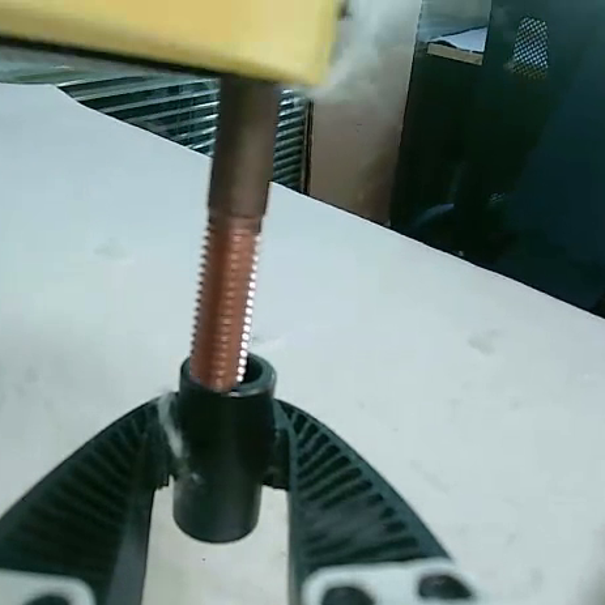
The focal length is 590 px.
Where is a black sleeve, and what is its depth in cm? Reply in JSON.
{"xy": [225, 457], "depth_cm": 11.9}
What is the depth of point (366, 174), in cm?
155.1
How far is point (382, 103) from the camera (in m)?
1.452
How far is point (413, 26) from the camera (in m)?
1.398
